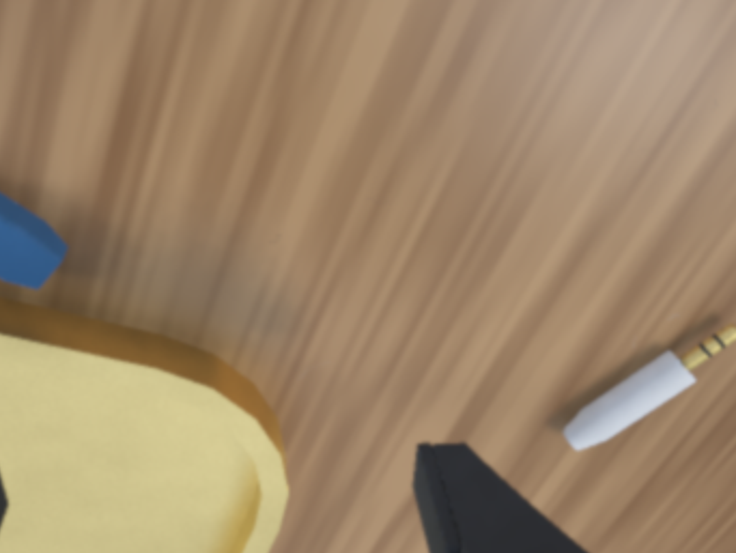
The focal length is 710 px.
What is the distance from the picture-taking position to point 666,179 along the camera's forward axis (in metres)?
0.150

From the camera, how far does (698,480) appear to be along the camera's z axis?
0.665ft

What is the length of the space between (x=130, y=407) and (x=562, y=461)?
0.110 m

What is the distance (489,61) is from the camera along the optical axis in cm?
13.0

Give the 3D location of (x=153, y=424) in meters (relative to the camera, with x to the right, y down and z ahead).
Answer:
(-0.049, 0.034, 0.160)

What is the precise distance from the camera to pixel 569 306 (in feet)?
0.537

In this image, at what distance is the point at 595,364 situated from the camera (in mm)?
174

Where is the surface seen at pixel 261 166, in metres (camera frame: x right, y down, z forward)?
(-0.020, -0.021, 0.134)

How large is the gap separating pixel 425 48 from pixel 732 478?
0.492 ft

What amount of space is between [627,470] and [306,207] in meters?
0.117

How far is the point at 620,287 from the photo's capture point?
0.534ft

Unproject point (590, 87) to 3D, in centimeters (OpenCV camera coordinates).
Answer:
(4.1, -3.5, 13.6)

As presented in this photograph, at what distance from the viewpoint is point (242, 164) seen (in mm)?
133

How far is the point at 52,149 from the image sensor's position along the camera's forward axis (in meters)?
0.125

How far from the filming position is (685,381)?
0.169 metres
